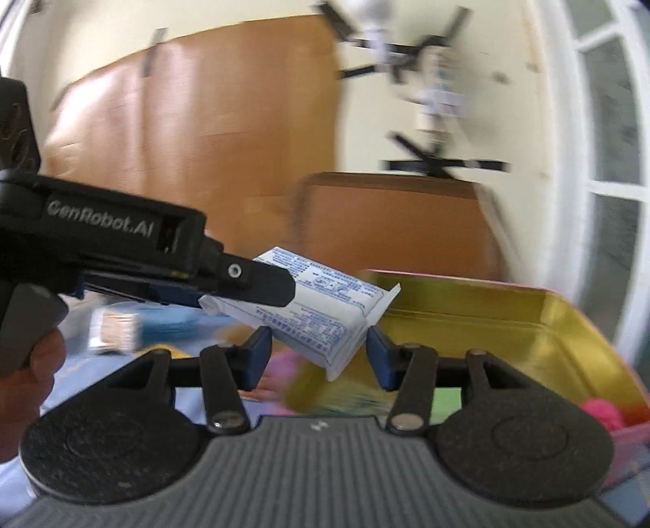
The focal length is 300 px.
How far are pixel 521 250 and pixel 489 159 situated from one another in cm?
18.9

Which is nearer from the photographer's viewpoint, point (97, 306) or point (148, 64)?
point (97, 306)

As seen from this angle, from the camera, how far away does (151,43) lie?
469 mm

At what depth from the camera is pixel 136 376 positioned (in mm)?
70

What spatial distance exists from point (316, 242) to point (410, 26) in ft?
1.49

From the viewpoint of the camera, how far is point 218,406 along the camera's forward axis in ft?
0.20

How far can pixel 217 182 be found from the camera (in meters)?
0.54

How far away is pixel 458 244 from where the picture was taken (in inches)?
18.34

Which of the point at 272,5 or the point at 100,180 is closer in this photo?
the point at 272,5

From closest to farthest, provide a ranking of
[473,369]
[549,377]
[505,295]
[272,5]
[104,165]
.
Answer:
[473,369] < [549,377] < [505,295] < [272,5] < [104,165]

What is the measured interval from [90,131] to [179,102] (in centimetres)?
27.7

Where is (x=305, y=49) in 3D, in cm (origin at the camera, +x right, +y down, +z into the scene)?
(-2.4, -38.2, 45.2)

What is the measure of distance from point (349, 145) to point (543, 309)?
1.382 feet

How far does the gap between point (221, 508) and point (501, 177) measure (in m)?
0.60

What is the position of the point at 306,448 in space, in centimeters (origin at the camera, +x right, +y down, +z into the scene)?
(-0.2, 3.5, 4.8)

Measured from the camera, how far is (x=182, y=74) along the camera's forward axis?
0.48 meters

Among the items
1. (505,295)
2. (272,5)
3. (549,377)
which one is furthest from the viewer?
(272,5)

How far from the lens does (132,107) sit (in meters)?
0.51

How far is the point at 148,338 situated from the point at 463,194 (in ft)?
1.77

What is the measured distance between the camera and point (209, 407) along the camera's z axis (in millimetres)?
59

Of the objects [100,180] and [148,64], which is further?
[100,180]

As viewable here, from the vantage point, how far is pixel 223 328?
425 mm

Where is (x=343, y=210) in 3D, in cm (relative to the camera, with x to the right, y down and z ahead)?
(4.1, -8.1, 48.9)
